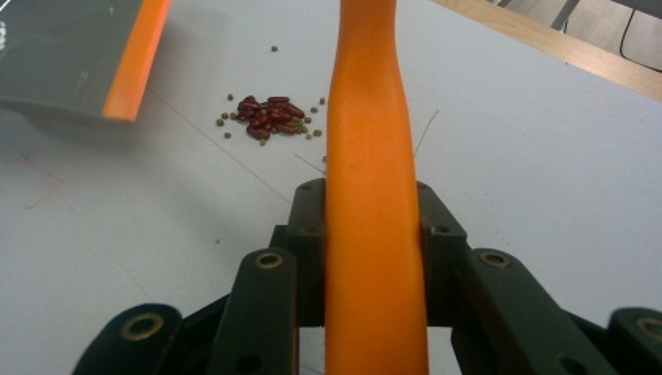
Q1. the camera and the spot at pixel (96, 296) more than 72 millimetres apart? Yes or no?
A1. yes

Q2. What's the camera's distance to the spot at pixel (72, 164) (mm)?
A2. 219 millimetres

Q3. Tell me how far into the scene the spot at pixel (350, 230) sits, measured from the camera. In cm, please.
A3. 8.2 centimetres

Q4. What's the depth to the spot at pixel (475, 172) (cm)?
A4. 24.3 centimetres

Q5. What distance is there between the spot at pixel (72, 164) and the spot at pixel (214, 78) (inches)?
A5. 4.7 inches

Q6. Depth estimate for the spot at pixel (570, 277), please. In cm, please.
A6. 20.4 centimetres

